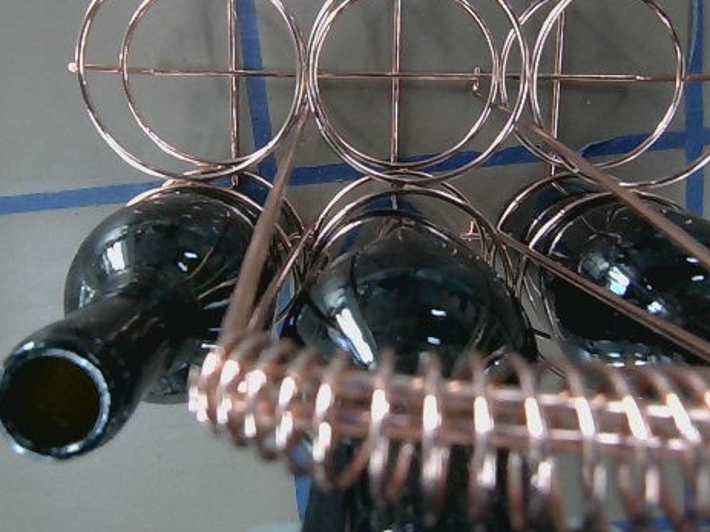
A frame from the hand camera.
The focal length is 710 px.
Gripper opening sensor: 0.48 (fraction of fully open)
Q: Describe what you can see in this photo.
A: Dark glass bottles sit in a copper-coloured wire rack with round loops. A coil of the same coloured wire runs across the front. Behind the rack is a greyish surface marked with strips of tape.
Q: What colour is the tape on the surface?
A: Blue.
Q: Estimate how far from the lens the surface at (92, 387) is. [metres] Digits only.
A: 0.151
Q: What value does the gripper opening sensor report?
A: 0.48 of fully open.
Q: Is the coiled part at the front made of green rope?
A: No, it is copper-coloured metal wire.
